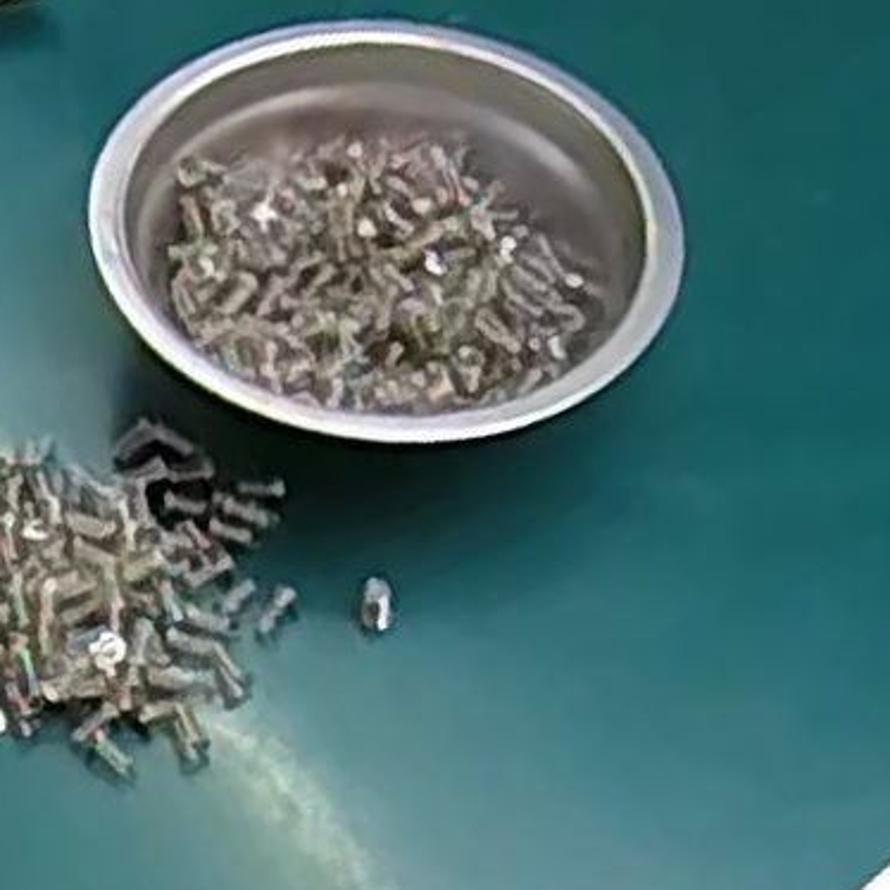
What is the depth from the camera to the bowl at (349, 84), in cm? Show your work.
Opposite edges: (86, 230), (683, 230)
True size parallel to the image plane ≈ 13.7 cm
Size in pixels = 683 − 86 = 597 px
Focal length ≈ 1700 px
Distance = focal length × true size ÷ size in pixels = 1700 × 13.7 ÷ 597 = 39.0 cm
